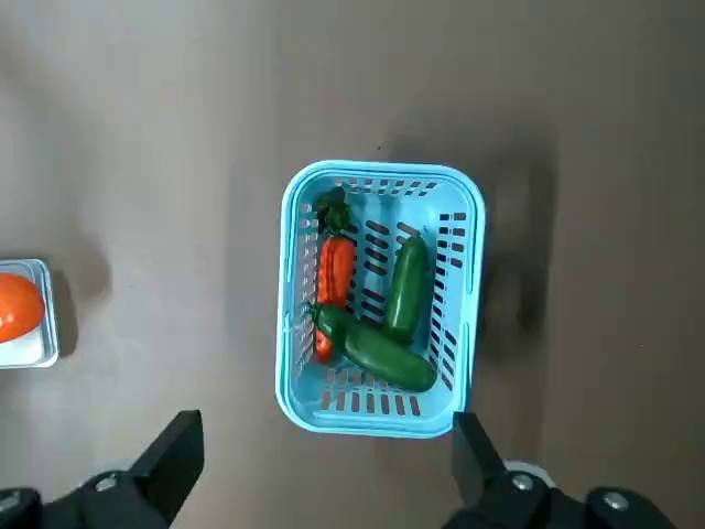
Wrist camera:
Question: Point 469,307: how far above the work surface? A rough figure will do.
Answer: It's 15 cm up.

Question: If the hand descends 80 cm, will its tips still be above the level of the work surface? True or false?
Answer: false

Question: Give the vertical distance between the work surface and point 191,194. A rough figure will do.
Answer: Its height is 0 cm.

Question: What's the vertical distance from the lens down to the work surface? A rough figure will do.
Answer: The camera is at 57 cm.

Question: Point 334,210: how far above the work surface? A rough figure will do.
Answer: It's 3 cm up.

